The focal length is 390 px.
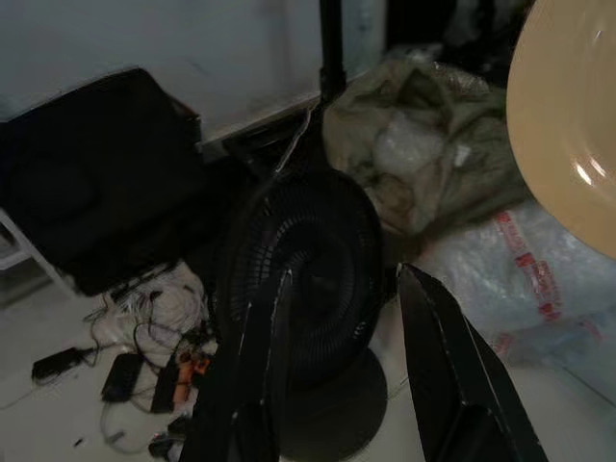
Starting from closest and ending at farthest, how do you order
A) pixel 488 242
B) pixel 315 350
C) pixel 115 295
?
1. pixel 315 350
2. pixel 488 242
3. pixel 115 295

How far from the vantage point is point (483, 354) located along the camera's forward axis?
77 millimetres

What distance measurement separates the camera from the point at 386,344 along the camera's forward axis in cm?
97.3

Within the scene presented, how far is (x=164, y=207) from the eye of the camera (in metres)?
1.04

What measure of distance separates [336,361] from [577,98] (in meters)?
0.49

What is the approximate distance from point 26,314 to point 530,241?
130.2cm

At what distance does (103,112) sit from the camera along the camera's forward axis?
0.92m

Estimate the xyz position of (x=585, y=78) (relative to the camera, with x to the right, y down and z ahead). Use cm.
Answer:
(20.1, -11.3, 29.1)

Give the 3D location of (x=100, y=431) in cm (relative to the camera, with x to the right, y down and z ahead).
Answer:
(-47.2, 44.6, 86.9)

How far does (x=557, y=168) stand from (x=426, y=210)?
447 millimetres

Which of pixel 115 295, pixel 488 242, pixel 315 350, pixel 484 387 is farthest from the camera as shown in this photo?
pixel 115 295

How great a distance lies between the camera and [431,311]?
87 millimetres

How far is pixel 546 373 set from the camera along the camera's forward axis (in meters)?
0.90

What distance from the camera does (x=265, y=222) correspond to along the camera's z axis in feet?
1.69

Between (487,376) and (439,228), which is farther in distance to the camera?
(439,228)

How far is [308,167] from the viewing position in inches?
21.86

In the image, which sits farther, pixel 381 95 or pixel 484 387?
pixel 381 95

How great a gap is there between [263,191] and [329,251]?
6.47 inches

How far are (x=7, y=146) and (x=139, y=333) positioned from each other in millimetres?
534

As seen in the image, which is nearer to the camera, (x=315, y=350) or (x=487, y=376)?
(x=487, y=376)

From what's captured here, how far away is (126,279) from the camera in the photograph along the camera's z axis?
1128 mm

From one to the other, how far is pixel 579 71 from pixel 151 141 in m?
0.92

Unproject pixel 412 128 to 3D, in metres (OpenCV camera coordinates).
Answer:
(0.227, -0.234, 0.904)
